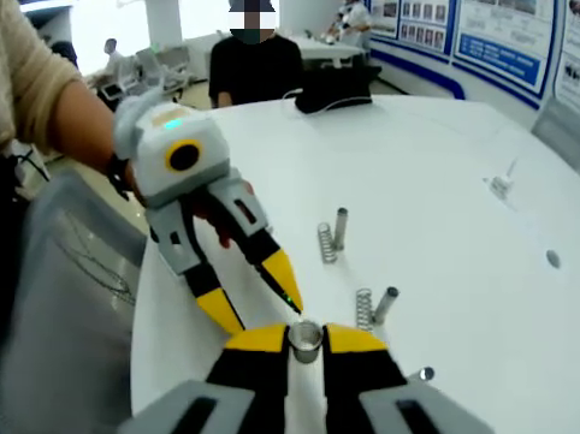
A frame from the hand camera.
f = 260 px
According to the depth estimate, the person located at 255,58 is ninety-nine centimetres from the camera.
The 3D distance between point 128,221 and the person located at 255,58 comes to one hundred one centimetres.
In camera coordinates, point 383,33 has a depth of three hundred one centimetres.
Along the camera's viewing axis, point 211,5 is two hundred ninety-nine centimetres out.
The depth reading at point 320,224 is thirty-two centimetres.
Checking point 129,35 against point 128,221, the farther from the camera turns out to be point 129,35.
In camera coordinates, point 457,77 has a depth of one hundred ninety-five centimetres.
